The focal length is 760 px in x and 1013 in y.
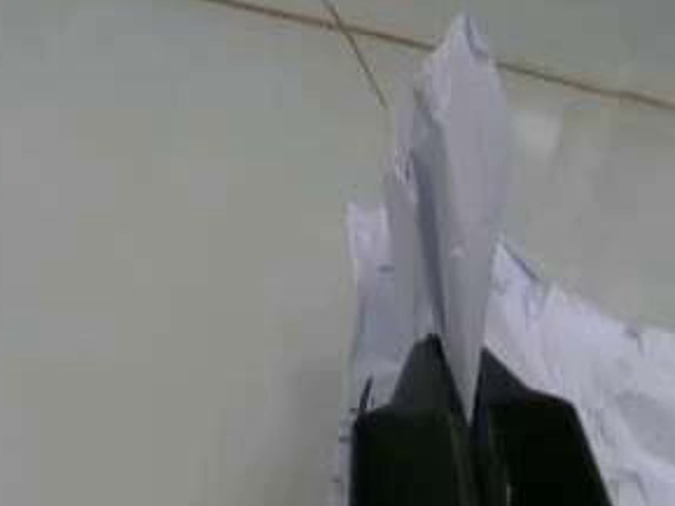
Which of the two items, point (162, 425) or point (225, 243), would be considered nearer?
point (162, 425)

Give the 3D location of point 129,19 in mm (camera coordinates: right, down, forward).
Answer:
(-85, -72, 325)

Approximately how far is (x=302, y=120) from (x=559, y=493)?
19.5cm

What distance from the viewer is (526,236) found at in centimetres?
24.0

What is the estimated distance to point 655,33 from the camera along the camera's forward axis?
35.0 cm

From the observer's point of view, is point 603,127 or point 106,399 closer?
point 106,399

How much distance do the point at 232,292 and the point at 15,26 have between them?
15.9cm

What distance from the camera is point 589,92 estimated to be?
30.8cm

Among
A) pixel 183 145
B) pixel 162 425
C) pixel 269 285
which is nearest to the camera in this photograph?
pixel 162 425

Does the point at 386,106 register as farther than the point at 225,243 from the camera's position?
Yes

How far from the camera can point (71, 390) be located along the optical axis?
186 mm

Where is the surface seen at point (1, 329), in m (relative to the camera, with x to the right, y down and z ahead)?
(-0.088, 0.015, 0.199)

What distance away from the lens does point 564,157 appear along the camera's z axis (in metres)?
0.273

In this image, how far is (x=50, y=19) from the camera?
32.0cm

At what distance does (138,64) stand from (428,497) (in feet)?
0.761

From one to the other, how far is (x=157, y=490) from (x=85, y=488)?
0.053ft

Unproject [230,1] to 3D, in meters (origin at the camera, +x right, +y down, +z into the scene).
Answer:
(-0.046, -0.082, 0.342)

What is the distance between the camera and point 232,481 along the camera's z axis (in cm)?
17.0

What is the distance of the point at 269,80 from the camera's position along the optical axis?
0.298m

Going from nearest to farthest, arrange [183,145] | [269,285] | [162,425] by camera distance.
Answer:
[162,425], [269,285], [183,145]

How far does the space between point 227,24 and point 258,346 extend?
156 mm

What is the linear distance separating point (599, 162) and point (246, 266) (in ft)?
0.440

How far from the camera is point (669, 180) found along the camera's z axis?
267 mm
